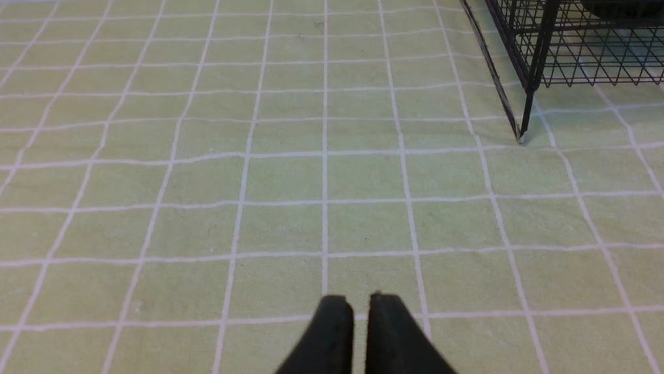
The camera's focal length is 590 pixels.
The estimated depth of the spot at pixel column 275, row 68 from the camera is 17.6 in.
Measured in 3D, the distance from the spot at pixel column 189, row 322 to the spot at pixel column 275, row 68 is 9.0 in.
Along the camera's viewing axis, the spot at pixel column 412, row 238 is 12.5 in out.
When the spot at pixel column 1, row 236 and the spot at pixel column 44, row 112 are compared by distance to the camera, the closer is the spot at pixel column 1, row 236.
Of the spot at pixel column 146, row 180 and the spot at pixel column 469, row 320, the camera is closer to the spot at pixel column 469, row 320.
